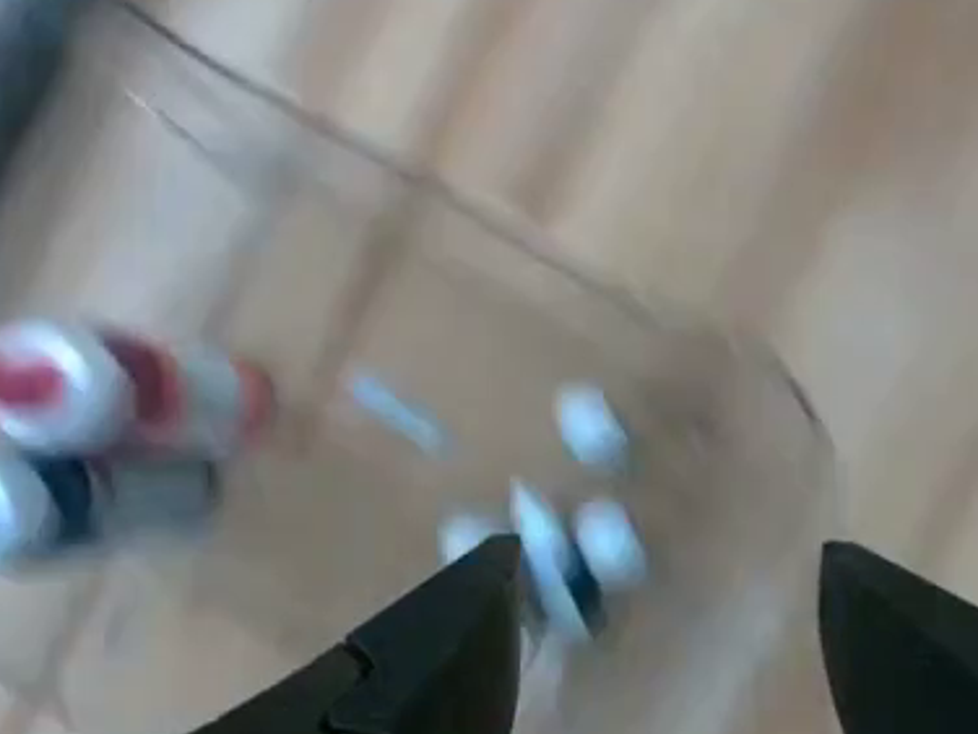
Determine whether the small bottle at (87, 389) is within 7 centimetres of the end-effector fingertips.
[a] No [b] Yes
[a] No
